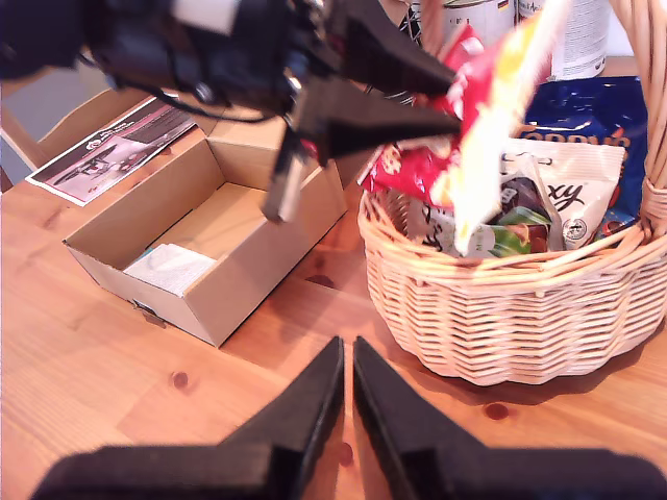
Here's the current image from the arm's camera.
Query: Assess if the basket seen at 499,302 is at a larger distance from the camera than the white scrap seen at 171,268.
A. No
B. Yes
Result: A.
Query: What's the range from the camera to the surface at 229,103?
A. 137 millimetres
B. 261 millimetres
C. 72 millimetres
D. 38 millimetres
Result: B.
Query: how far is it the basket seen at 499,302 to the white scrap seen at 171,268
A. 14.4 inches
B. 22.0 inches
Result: A.
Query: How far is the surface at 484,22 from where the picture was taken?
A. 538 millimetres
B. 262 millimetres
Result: A.
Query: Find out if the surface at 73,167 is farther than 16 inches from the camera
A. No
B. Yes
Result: B.
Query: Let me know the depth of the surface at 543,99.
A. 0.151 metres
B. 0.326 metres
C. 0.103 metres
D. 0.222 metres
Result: B.
